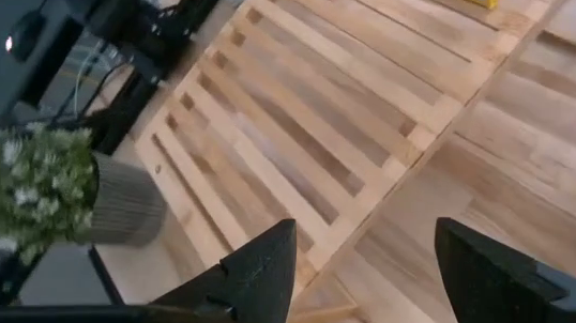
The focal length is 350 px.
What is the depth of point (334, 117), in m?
0.268
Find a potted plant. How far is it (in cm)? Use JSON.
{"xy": [67, 197], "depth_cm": 43.5}
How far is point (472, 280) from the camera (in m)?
0.082
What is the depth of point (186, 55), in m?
0.663
